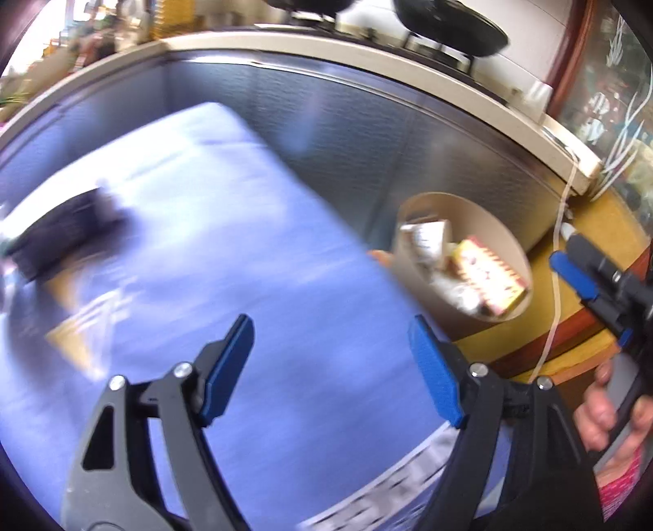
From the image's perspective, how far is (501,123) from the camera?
12.03 inches

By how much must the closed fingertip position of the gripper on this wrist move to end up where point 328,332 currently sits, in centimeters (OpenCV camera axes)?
(0.0, 1.1, 2.4)

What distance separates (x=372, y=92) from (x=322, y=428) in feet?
1.633

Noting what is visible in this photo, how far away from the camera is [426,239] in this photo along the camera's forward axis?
0.300 metres

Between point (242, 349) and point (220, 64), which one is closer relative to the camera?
point (242, 349)

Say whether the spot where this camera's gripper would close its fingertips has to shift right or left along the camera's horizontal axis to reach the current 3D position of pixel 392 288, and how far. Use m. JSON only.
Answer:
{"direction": "right", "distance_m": 0.046}

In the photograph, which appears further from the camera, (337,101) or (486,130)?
(337,101)

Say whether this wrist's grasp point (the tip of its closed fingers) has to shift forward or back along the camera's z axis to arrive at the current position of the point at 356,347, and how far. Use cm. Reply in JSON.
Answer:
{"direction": "forward", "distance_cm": 2.2}

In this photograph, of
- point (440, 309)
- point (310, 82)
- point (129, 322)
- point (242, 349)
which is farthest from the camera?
point (310, 82)

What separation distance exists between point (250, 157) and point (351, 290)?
0.550 ft

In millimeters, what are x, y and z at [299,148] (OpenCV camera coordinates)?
(-70, -260, 546)

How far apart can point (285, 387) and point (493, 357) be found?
0.485 meters

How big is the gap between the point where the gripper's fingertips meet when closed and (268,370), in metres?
0.048

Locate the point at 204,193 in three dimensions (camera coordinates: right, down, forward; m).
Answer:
(-0.108, -0.057, 0.193)

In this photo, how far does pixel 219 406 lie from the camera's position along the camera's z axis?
68 mm

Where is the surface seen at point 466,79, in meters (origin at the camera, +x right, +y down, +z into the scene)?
(0.267, -0.351, 0.343)

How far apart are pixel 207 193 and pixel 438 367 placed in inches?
8.15

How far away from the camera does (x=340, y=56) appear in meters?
0.348

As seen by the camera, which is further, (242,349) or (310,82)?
(310,82)

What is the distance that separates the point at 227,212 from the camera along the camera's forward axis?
186 millimetres

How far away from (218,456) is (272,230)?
16.0 centimetres

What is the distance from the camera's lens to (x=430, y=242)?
0.290 m

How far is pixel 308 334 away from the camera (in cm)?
15.1

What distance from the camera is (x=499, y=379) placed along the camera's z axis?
64 mm

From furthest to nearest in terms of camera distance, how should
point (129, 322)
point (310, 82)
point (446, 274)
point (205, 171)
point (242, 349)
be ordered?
point (310, 82), point (446, 274), point (205, 171), point (129, 322), point (242, 349)

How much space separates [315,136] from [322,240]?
0.412m

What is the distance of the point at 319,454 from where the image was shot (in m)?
0.116
